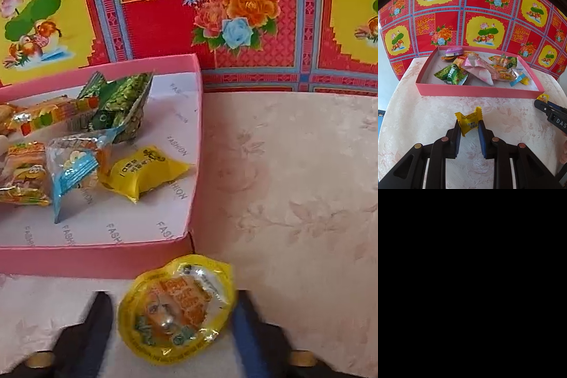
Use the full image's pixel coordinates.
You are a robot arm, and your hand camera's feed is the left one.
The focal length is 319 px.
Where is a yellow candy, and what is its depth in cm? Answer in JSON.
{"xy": [147, 171], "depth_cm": 16.2}
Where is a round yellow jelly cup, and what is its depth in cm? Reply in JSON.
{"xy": [177, 316], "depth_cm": 11.1}
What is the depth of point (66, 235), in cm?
16.4
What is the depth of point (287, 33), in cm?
20.2
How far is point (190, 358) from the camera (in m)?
0.12
